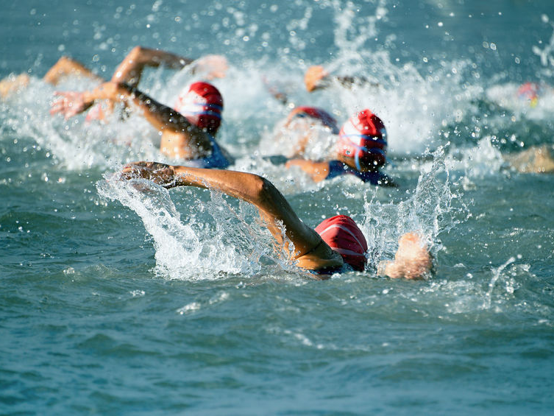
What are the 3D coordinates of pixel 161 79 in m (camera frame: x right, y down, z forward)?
(-2.16, -2.41, 25.08)

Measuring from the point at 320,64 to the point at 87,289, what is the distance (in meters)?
18.8

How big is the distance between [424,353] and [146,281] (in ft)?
7.81

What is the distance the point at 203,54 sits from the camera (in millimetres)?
27709

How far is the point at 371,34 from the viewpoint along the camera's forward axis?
31.5 metres

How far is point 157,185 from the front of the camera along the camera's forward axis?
7.72 meters

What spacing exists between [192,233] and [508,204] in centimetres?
452

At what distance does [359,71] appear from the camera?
70.5 feet

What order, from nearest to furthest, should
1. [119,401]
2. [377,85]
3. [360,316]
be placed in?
[119,401] < [360,316] < [377,85]

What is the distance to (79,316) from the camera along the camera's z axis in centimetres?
739

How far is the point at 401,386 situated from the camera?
6207 millimetres

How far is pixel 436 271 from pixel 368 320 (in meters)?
1.55

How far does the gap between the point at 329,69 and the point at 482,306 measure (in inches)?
626

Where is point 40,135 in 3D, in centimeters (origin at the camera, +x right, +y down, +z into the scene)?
(-294, -90, 1673)

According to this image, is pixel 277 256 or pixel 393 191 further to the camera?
pixel 393 191

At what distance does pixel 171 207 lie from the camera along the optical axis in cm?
902

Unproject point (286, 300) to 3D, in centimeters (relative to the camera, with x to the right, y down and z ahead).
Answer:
(5, 53, 769)

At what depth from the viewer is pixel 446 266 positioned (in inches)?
366

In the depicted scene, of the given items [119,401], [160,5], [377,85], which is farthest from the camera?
[160,5]

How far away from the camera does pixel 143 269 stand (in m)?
9.00

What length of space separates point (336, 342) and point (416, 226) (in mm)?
2995

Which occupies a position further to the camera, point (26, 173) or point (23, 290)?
point (26, 173)
